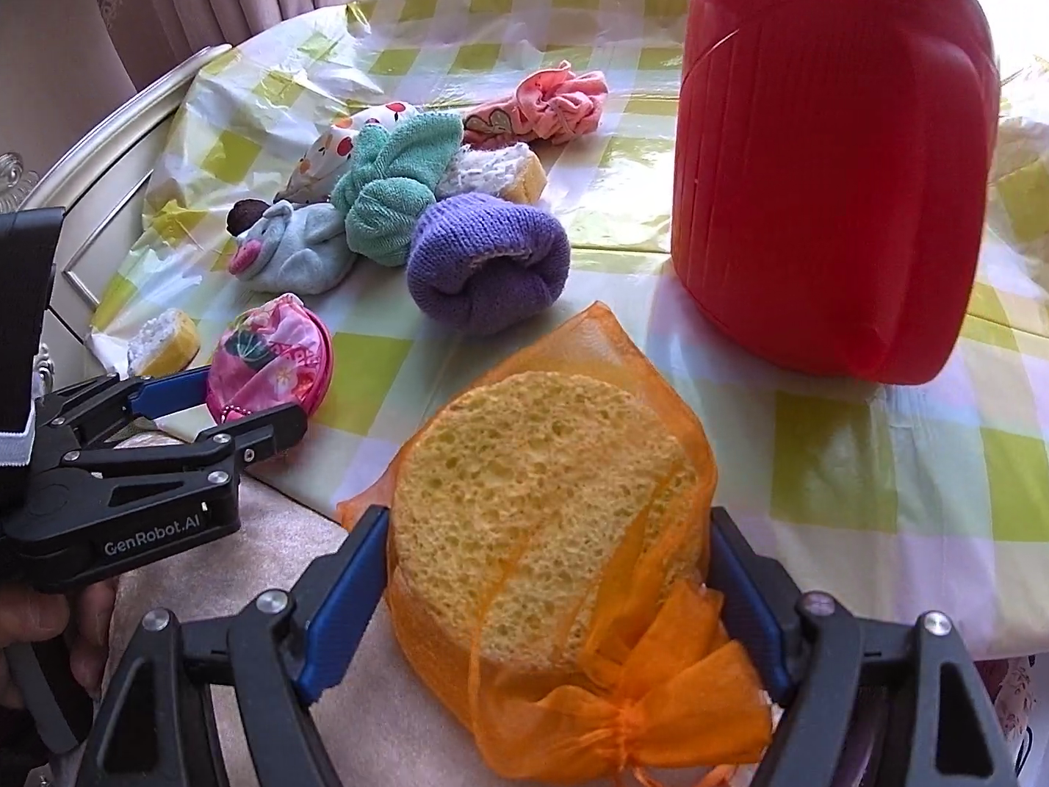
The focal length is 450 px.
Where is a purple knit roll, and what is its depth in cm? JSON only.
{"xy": [489, 264], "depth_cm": 17.3}
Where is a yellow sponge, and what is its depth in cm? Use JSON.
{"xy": [167, 343], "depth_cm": 22.8}
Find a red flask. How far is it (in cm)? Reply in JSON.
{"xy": [836, 131], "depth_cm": 8.7}
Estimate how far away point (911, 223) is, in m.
0.076
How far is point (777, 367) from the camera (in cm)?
17.2
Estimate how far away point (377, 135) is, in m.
0.226
